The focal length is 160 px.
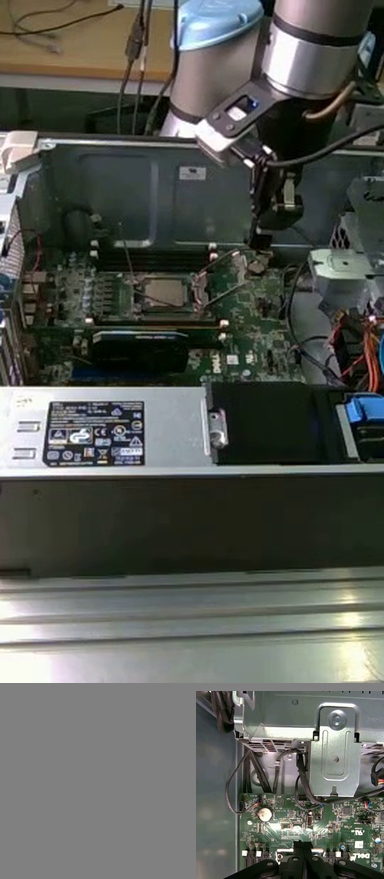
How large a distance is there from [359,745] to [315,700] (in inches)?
2.31

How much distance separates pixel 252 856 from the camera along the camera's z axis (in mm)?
221

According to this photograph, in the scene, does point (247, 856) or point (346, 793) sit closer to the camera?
point (346, 793)

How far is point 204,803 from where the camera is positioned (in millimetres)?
142

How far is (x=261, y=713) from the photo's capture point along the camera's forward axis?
0.440 ft

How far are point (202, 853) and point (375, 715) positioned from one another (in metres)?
0.204

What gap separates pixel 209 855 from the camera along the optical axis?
0.505 ft

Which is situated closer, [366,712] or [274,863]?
[274,863]

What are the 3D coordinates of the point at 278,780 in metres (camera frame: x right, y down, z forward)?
(-0.017, -0.008, 0.244)

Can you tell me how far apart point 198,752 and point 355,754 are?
0.139 meters

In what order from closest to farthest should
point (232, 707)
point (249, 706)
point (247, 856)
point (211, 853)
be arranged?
point (249, 706)
point (232, 707)
point (211, 853)
point (247, 856)

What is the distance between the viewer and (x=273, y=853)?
0.770ft

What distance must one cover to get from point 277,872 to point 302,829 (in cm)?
13.7

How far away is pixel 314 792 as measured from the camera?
0.482 feet

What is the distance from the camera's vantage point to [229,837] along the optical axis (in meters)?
0.204

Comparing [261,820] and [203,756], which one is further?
[261,820]

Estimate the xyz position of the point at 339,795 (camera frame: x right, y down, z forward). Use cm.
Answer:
(4.8, 1.0, 14.8)

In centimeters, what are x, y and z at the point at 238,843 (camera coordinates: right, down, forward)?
(-7.8, 8.8, 23.4)

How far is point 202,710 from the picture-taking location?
13.4cm

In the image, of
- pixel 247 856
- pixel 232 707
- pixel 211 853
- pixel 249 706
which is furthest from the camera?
pixel 247 856

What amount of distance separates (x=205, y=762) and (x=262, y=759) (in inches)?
4.30

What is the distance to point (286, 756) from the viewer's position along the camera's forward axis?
236 millimetres

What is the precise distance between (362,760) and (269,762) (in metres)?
0.145
